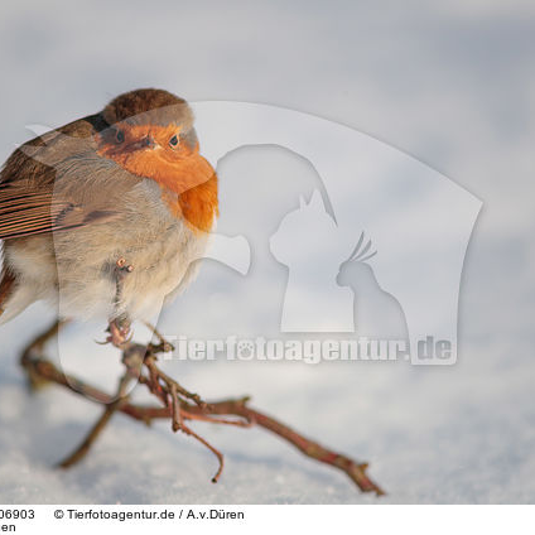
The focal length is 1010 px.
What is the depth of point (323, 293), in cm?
45.3
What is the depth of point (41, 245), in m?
0.358
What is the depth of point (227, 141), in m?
0.389
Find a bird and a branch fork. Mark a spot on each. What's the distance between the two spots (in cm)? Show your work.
Bird: at (95, 217), depth: about 35.5 cm
Branch fork: at (174, 404), depth: about 35.4 cm
Offset across the image: about 7.1 cm
Depth offset = 35.5 - 35.4 = 0.1 cm
Distance = sqrt(offset across the image^2 + depth offset^2) = sqrt(7.1^2 + 0.1^2) = 7.1 cm
